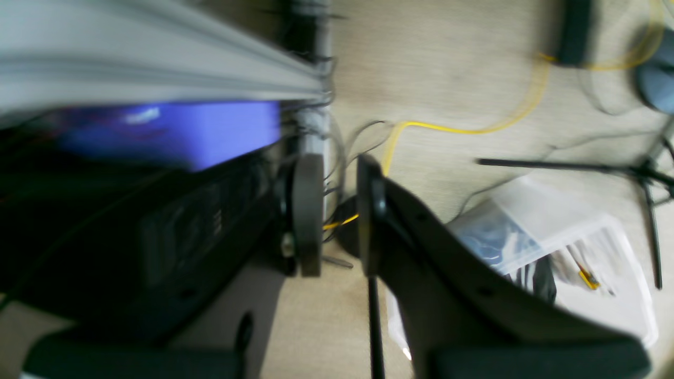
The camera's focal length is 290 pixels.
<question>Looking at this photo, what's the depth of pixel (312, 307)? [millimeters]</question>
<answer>1005 millimeters</answer>
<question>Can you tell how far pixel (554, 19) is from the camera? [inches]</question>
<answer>26.7 inches</answer>
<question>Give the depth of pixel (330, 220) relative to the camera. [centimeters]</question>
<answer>85.9 centimeters</answer>
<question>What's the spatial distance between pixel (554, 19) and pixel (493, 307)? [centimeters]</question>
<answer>90.3 centimeters</answer>
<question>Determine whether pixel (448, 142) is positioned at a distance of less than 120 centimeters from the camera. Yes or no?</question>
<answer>Yes</answer>
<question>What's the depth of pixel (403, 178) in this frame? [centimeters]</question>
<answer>83.0 centimeters</answer>
